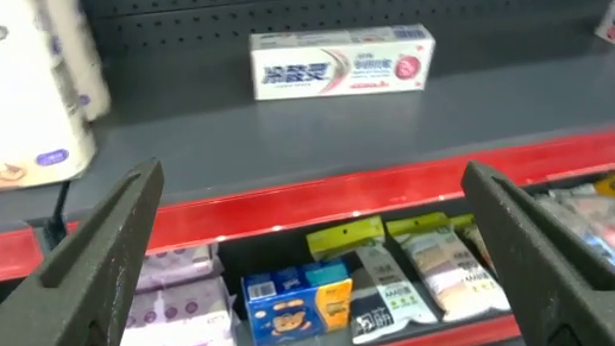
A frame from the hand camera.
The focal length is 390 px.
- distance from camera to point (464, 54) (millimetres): 531
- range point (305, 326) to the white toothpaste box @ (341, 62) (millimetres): 426
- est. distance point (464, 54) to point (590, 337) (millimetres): 519
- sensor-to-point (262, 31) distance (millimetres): 563
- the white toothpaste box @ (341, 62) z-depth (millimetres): 424
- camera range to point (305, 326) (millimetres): 626
